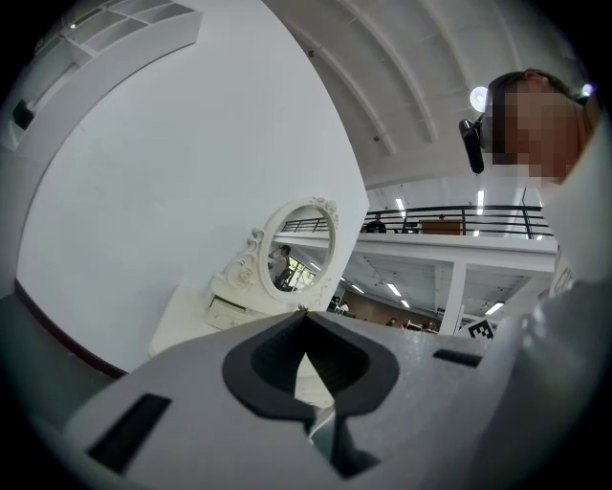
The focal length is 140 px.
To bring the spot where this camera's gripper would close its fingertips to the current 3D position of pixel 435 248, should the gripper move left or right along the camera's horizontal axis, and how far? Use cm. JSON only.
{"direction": "right", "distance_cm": 264.1}

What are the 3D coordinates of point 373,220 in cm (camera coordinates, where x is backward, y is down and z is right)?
(-465.6, -73.0, 235.8)

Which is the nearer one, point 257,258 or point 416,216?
point 257,258

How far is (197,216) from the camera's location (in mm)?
551

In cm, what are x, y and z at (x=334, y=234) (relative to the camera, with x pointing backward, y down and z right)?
(-102.2, -4.9, 21.0)

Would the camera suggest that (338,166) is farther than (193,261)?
Yes

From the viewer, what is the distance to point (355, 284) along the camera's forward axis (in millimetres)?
6833

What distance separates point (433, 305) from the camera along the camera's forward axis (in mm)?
4682

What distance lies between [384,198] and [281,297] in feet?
23.497

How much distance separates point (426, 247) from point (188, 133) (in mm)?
3774

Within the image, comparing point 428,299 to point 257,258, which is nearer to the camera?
point 257,258

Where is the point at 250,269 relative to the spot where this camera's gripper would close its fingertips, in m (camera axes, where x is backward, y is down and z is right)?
(-0.567, 0.084, -0.280)

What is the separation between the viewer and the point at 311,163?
91.4 centimetres

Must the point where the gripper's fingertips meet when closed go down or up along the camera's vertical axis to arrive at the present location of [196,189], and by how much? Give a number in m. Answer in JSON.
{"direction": "up", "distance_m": 0.287}

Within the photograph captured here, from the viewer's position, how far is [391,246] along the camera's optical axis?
321.8cm

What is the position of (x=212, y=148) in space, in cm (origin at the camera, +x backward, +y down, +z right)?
(-55.4, -45.1, -44.7)

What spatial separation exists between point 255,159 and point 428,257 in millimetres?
3353

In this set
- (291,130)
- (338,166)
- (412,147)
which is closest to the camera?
(291,130)

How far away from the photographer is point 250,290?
26.76 inches

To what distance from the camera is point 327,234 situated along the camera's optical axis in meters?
1.020

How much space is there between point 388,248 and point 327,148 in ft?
10.116

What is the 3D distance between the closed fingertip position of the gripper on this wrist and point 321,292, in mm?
930

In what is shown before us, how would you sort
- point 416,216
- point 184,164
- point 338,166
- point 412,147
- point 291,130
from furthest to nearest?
point 412,147, point 416,216, point 338,166, point 291,130, point 184,164

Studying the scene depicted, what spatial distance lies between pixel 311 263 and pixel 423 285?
498.6 cm

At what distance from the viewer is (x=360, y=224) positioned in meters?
1.317

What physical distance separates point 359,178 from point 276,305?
1304mm

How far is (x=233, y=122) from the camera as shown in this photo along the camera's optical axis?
0.590m
